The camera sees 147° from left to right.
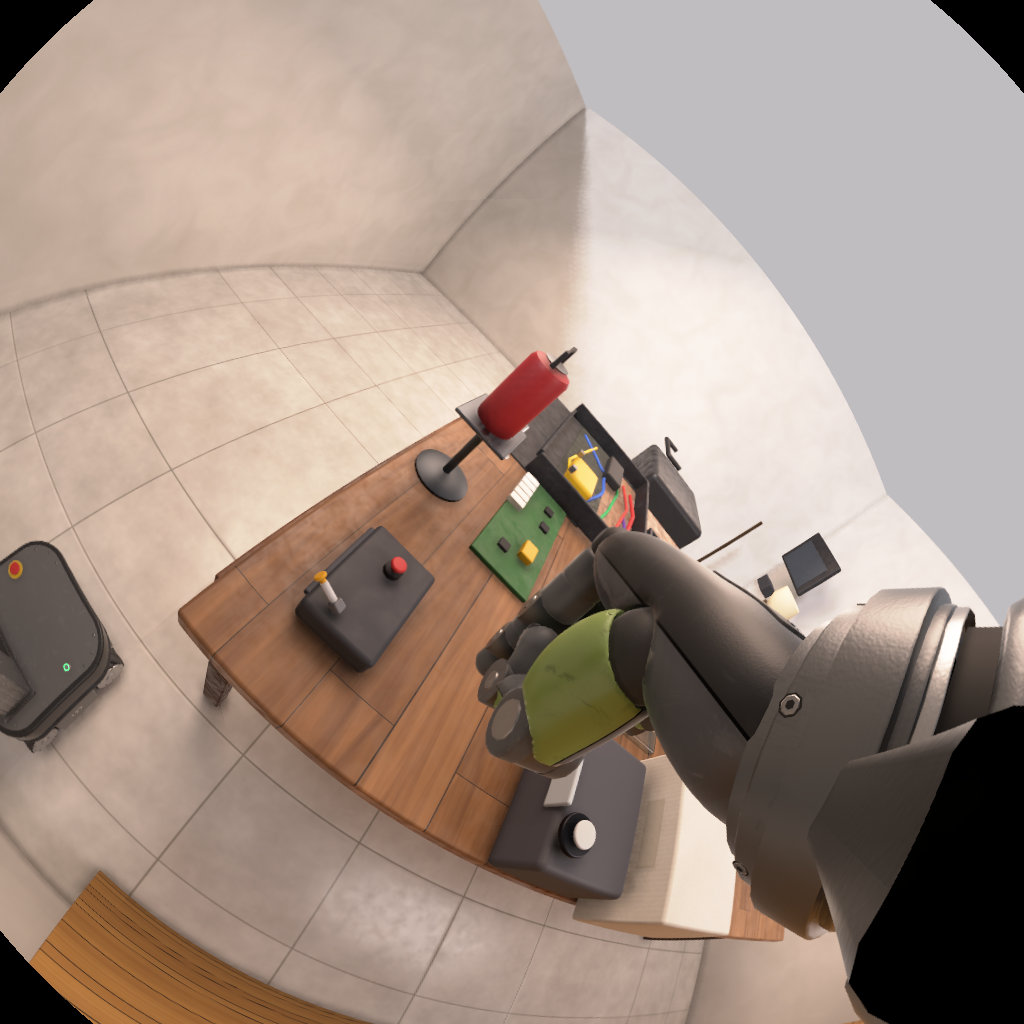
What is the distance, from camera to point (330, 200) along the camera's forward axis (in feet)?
6.274

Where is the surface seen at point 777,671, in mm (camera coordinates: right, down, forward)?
(44, 27, 53)

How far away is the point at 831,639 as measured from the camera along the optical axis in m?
0.046

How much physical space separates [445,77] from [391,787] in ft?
10.820

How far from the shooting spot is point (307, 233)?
2.044m

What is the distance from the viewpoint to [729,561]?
163.16 inches

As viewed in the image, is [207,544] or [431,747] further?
[207,544]

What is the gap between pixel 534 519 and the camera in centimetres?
110.0

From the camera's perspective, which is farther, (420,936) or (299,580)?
(420,936)

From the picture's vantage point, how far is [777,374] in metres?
3.113

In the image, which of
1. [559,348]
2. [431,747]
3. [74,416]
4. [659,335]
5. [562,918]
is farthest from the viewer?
[559,348]

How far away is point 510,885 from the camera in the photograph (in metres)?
1.059

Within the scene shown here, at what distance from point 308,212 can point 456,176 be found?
1448 millimetres

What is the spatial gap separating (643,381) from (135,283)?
410.0 centimetres

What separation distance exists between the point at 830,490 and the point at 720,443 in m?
1.443

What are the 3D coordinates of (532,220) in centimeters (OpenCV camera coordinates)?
(20.2, -287.5, 320.1)

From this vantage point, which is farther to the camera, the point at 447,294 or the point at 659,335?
the point at 447,294

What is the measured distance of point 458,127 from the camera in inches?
77.63

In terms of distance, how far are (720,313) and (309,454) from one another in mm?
3590

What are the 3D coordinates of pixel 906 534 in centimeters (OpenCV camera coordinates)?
(387.1, 22.1, 253.9)

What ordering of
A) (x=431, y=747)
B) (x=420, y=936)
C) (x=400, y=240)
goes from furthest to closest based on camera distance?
(x=400, y=240) > (x=420, y=936) > (x=431, y=747)

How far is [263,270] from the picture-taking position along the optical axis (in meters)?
1.974

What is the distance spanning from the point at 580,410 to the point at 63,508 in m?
2.173
